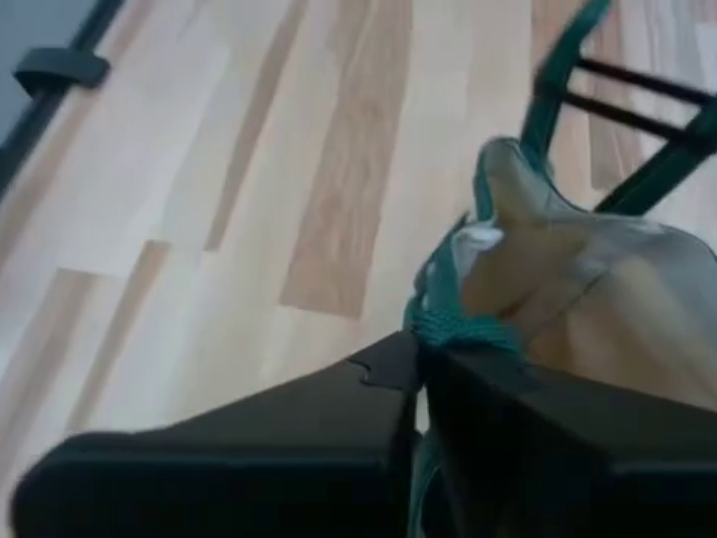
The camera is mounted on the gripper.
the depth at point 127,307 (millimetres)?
272 mm.

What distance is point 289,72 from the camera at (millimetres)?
352 mm.

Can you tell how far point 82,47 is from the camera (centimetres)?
36.3 cm.

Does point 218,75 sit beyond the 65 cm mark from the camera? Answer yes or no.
No.

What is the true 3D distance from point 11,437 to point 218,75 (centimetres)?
25.7 cm.

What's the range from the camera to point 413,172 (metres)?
0.313 m.

